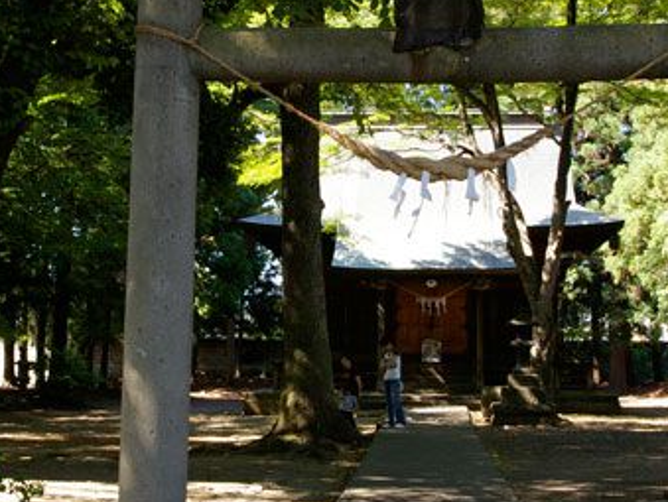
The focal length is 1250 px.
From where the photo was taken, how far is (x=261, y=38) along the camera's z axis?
7.12 metres

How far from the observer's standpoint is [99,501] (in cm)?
1356

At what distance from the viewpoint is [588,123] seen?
41.2 m

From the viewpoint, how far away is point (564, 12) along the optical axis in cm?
2344

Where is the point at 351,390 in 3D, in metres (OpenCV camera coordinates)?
(0.40, 3.11, 27.85)

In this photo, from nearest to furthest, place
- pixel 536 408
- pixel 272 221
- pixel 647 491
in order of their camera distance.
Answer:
pixel 647 491 → pixel 536 408 → pixel 272 221

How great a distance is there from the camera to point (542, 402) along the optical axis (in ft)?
81.6

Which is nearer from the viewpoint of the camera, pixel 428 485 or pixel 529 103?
pixel 428 485

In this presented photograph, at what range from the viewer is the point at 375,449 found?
61.4ft

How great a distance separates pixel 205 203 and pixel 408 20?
24.0 meters

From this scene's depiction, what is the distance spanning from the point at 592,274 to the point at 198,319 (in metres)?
13.7

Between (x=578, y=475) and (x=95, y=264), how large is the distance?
18665 millimetres

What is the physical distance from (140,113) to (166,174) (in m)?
0.39

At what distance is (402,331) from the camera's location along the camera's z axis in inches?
1376

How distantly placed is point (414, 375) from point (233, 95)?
12378 mm

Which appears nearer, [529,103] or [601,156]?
[529,103]

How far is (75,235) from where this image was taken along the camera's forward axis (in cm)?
2748

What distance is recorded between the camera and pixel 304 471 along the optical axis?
16.6m

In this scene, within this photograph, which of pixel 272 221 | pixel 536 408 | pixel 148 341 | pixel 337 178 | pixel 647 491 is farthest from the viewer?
pixel 337 178

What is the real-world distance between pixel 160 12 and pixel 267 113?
2220 cm

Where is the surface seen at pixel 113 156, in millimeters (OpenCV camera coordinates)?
(-3974, -1712, 22863)

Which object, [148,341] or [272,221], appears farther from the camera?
[272,221]

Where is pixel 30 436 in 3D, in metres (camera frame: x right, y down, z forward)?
(-5.45, 3.33, 22.99)
